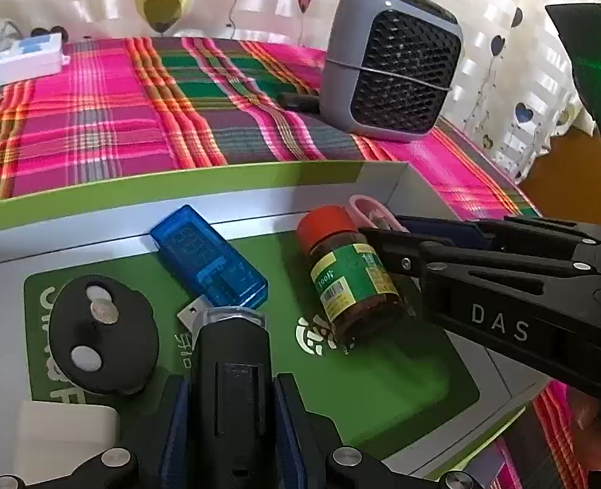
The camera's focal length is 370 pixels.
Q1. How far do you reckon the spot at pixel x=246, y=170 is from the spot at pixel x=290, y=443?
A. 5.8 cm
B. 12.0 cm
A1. B

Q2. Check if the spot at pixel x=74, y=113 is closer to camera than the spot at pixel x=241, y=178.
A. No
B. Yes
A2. A

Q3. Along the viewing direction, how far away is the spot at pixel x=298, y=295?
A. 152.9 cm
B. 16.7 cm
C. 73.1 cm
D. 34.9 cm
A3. B

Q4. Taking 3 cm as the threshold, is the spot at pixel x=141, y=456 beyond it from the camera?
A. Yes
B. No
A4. A

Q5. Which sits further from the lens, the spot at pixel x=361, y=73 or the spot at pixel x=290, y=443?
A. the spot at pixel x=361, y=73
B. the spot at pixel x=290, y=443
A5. A

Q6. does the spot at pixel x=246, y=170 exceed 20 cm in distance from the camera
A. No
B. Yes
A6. A

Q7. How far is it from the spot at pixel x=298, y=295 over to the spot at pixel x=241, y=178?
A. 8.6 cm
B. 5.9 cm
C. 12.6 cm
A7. B

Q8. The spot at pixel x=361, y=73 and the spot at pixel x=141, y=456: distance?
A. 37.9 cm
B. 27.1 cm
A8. B

